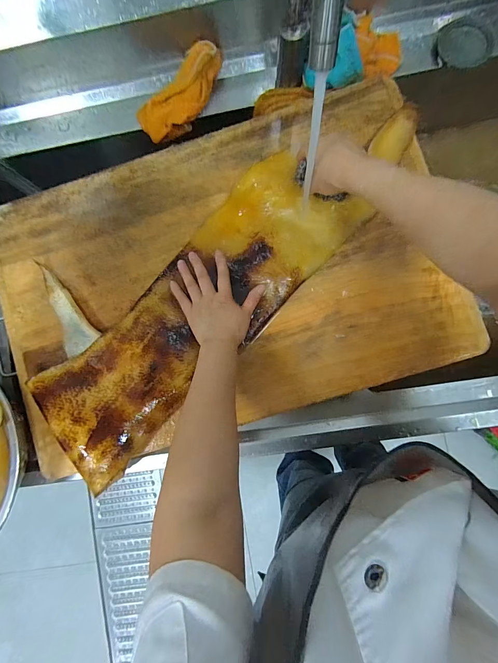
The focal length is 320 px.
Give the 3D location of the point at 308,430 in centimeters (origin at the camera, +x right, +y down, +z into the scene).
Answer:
(9.2, 15.4, 49.8)

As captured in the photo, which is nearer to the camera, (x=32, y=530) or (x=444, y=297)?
(x=444, y=297)

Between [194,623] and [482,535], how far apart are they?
0.620 ft

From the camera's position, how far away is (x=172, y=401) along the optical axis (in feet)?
1.533

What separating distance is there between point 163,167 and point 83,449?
43.8cm

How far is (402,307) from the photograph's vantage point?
1.563 ft

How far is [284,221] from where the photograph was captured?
47.9cm

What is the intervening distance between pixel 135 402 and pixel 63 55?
0.547 metres

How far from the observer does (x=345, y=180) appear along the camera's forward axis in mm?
362

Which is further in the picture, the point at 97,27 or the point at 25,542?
the point at 25,542

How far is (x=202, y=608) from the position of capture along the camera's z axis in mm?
223

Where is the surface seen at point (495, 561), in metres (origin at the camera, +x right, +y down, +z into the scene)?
(0.133, 0.124, 0.174)

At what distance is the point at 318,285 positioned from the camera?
0.482 m

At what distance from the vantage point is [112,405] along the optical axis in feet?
1.487

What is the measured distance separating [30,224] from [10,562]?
164.8 cm

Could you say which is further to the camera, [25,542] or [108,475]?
[25,542]

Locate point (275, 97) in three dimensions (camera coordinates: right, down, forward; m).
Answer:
(0.042, -0.380, 0.521)

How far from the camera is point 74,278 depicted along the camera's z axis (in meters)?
0.513

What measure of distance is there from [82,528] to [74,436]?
1.511m

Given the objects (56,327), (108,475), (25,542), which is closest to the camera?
(108,475)

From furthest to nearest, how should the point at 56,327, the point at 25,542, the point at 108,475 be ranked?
the point at 25,542 → the point at 56,327 → the point at 108,475

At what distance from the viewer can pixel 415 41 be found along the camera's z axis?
0.518 meters

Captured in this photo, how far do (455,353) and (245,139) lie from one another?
1.486ft
